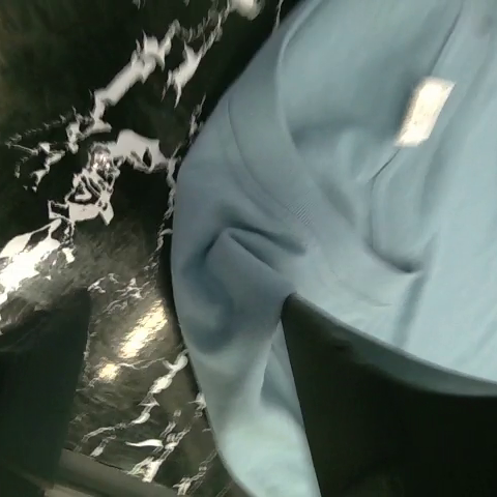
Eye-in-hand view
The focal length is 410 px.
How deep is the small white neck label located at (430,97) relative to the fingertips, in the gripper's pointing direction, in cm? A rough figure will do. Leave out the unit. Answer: 13
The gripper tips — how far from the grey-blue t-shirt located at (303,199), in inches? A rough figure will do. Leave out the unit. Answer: 3
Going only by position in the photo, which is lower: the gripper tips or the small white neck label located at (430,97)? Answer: The gripper tips
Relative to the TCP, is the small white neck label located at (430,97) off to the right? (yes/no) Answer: Yes
